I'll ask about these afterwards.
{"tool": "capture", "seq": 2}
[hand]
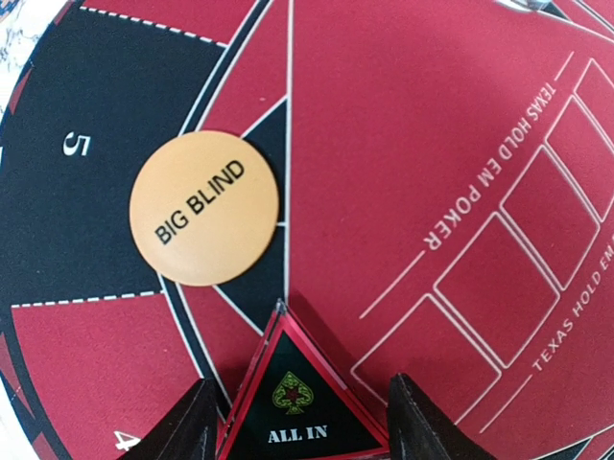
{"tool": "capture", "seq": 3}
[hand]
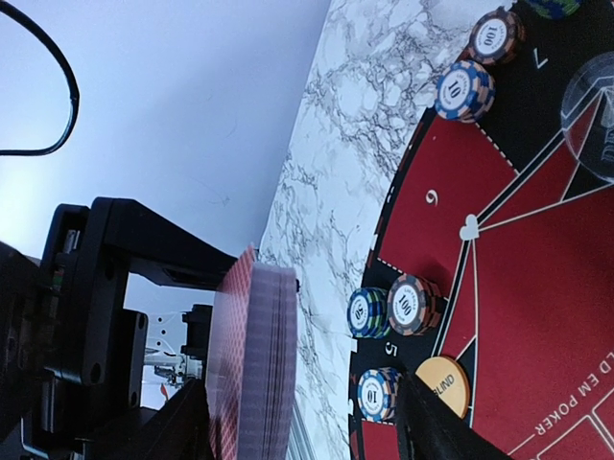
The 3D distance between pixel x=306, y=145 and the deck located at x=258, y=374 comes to 43.7 cm.
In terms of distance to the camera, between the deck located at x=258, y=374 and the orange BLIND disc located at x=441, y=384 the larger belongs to the orange BLIND disc.
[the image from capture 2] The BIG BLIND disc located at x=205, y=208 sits 9.8 cm from the camera.
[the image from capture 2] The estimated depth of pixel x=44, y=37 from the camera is 11.0 cm.
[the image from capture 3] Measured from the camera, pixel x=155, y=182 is 59.6 cm away.
